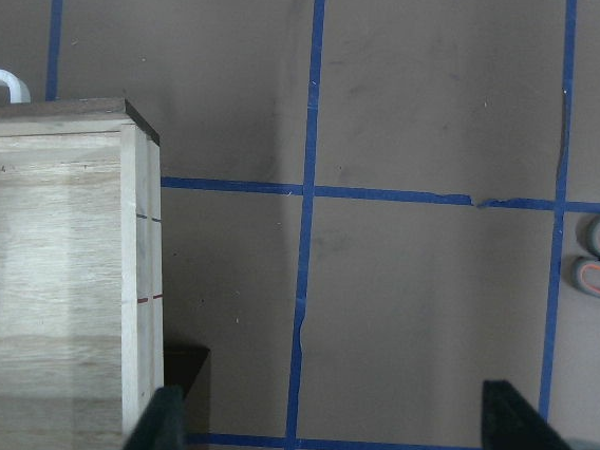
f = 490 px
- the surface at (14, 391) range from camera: 13 in
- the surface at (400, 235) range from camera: 18 in
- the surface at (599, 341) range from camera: 19 in
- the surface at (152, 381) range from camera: 12 in
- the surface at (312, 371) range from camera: 18 in
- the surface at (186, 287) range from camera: 18 in
